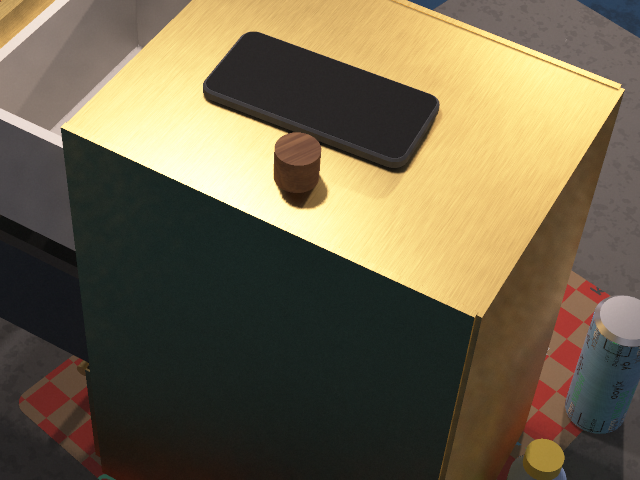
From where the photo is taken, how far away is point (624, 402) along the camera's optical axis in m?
1.161

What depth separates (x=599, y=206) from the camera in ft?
4.521

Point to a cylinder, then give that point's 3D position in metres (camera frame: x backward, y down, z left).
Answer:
(297, 162), at (-0.805, -0.045, 0.013)

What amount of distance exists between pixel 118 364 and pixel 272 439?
13.1 centimetres

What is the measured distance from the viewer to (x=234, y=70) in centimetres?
87.8

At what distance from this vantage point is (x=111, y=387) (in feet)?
3.403

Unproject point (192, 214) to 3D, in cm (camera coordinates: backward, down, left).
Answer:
(-83.7, -1.6, 7.8)

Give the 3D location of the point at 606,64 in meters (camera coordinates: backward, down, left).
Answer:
(-1.522, -0.194, -0.317)

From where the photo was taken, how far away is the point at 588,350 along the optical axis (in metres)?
1.133

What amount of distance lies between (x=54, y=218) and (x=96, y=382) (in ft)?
0.532

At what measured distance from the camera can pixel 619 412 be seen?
1171mm

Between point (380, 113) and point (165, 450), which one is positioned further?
point (165, 450)

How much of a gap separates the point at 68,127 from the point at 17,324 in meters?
0.272

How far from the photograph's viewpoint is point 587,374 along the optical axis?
1146 millimetres

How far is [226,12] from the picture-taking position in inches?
36.55

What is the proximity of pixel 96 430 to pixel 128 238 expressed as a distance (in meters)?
0.280

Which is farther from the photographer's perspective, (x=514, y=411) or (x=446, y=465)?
(x=514, y=411)

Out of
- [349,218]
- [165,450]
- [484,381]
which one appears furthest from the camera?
[165,450]
